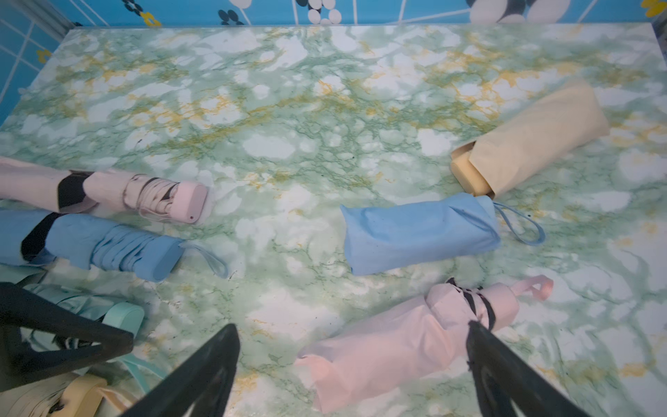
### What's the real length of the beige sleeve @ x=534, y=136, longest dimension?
About 16.4 cm

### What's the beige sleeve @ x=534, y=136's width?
About 7.0 cm

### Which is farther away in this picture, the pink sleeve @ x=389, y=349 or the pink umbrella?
The pink umbrella

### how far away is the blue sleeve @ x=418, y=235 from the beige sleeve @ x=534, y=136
About 18.0 cm

